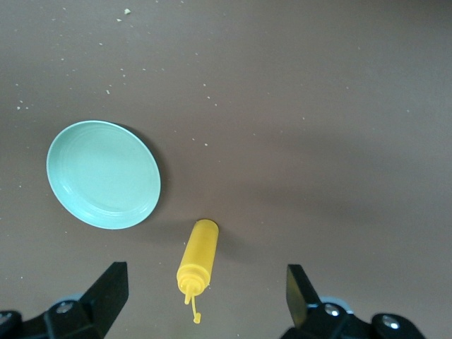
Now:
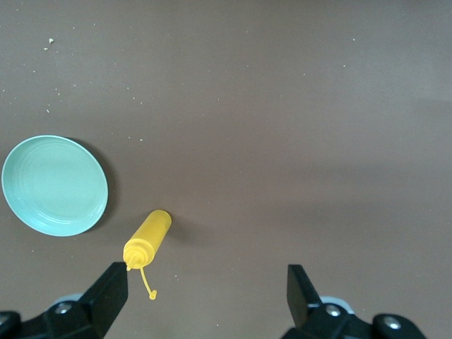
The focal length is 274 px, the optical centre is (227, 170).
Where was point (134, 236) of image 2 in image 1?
[189, 259]
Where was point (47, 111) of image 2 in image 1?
[107, 92]
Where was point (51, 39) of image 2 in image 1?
[127, 10]
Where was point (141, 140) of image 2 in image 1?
[206, 144]
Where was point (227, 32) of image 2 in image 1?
[336, 44]
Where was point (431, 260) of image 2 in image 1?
out of view
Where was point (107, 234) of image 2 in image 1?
[147, 231]
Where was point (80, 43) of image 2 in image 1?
[161, 21]
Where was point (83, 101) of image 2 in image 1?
[150, 89]
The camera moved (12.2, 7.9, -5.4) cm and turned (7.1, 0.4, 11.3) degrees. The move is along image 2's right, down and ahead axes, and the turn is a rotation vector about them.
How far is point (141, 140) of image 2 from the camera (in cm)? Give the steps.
In image 1: (206, 144)
Lens distortion: small
With the camera's turn undone = (206, 144) rotated by (-7.1, -0.4, -11.3) degrees = (203, 183)
Parallax in x = 203 - 141 = 62 px
Pixels from centre = 203 - 227 = -24 px
Depth = (focal length * move right - pixels from centre * move ahead) / parallax = (274 * 12.2 - (-24) * (-5.4)) / 62 = (3342.8 - 129.6) / 62 = 3213.2 / 62 = 51.8 cm
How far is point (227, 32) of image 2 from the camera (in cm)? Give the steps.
In image 1: (336, 44)
Lens distortion: small
With the camera's turn undone = (336, 44) rotated by (-7.1, -0.4, -11.3) degrees = (306, 66)
Parallax in x = 306 - 227 = 79 px
Pixels from centre = 306 - 227 = 79 px
Depth = (focal length * move right - pixels from centre * move ahead) / parallax = (274 * 12.2 - 79 * (-5.4)) / 79 = (3342.8 - (-426.6)) / 79 = 3769.4 / 79 = 47.7 cm
